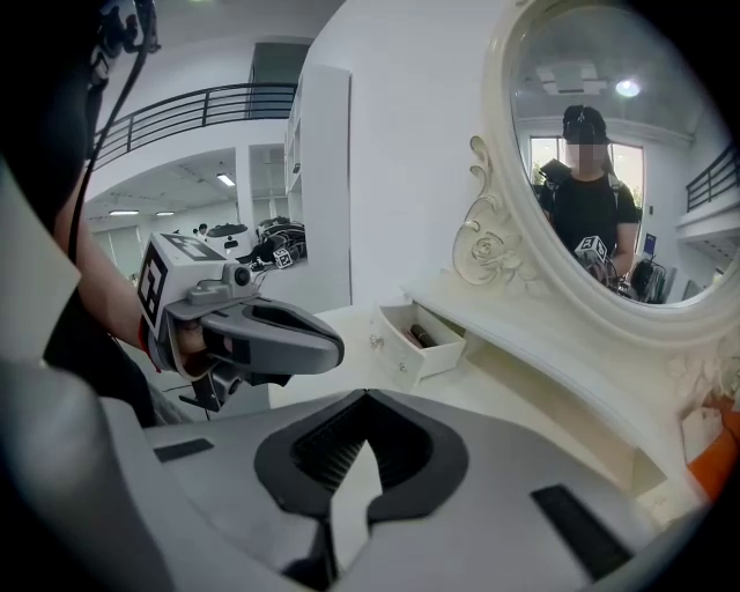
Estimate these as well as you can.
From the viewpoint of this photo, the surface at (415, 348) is 22.2 centimetres away.
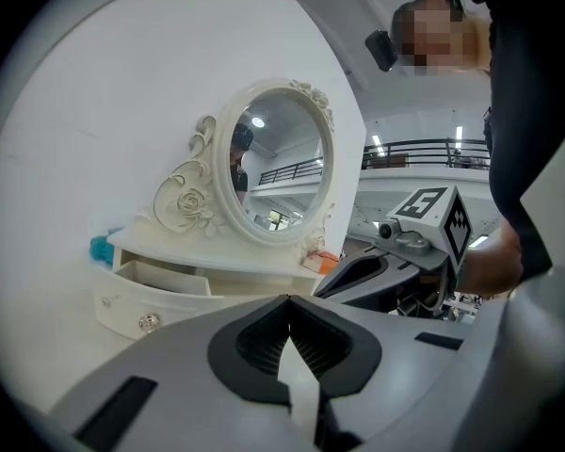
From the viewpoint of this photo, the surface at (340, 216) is 77.7 centimetres away.
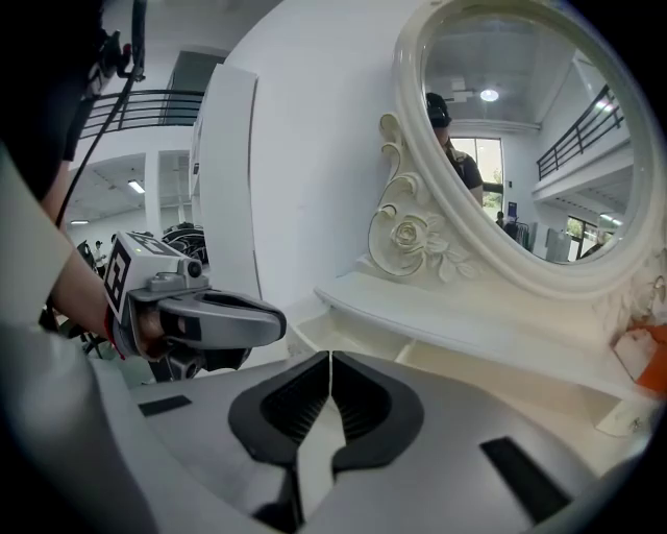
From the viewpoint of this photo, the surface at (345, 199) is 37.8 centimetres away.
